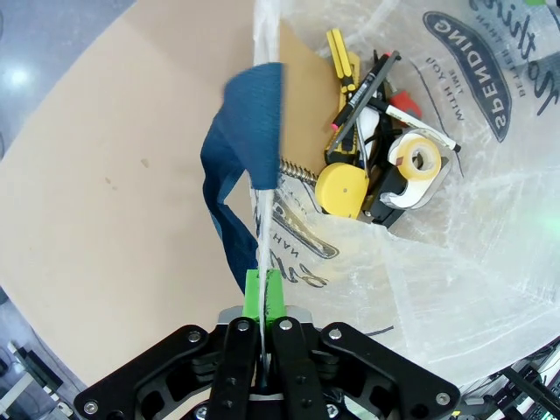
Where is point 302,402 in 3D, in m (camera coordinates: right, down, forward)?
(0.006, 0.050, 0.074)

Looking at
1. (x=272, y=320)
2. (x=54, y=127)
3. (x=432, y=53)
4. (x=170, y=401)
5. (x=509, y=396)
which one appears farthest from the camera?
(x=509, y=396)

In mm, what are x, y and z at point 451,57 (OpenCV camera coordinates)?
(164, -150, 246)

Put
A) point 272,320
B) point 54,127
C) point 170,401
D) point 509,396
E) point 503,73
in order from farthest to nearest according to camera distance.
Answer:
point 509,396
point 54,127
point 503,73
point 272,320
point 170,401

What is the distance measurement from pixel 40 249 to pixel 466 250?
21.70 inches

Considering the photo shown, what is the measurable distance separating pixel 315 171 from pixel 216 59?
184 millimetres

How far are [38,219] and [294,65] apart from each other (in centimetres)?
41.3

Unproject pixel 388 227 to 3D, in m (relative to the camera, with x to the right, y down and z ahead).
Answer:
(0.120, 0.015, 0.336)

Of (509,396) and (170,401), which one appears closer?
(170,401)

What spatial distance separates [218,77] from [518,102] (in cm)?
32.1

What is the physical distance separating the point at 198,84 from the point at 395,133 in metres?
0.239

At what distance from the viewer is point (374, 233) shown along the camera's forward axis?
12.43 inches

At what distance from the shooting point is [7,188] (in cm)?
36.3

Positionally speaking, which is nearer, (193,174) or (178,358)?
(178,358)

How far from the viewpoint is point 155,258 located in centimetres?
39.1

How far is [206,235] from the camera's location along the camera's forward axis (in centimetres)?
38.8

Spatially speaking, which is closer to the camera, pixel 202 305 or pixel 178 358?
pixel 178 358

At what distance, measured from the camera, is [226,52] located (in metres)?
0.348

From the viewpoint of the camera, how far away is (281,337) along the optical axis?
0.336 feet

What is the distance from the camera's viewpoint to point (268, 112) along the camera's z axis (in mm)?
107

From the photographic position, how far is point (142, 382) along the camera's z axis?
80mm

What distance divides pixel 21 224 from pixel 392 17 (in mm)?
564

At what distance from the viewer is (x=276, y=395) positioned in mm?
83
